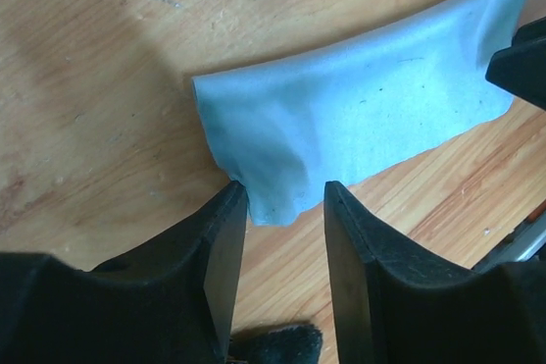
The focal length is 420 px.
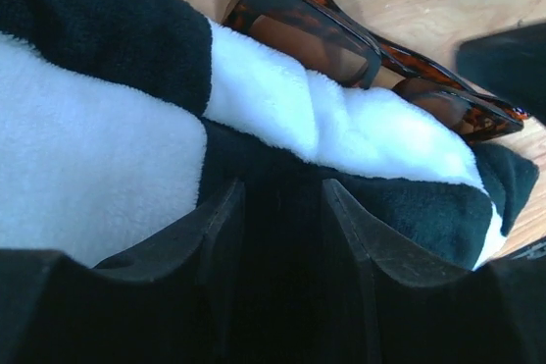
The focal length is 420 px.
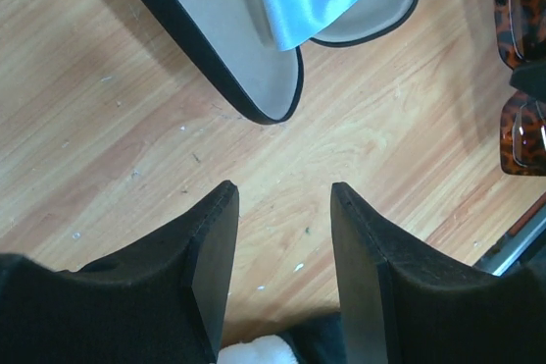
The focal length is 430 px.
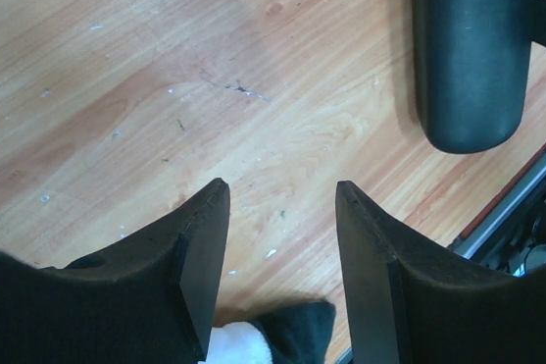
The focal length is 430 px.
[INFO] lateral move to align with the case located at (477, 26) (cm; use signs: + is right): +10.6
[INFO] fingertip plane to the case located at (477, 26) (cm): 11.7
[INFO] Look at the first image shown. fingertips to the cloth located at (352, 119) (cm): 3.7
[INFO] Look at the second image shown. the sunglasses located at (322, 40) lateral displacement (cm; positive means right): +1.5
